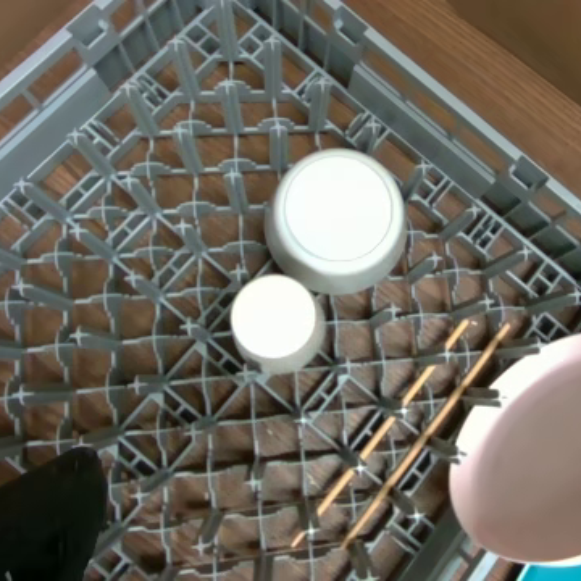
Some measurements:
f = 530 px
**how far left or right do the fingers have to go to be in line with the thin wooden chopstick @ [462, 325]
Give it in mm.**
Right 94 mm

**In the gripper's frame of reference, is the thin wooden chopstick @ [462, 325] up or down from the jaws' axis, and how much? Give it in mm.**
Down 164 mm

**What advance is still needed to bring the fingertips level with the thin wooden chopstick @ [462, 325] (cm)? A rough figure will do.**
34 cm

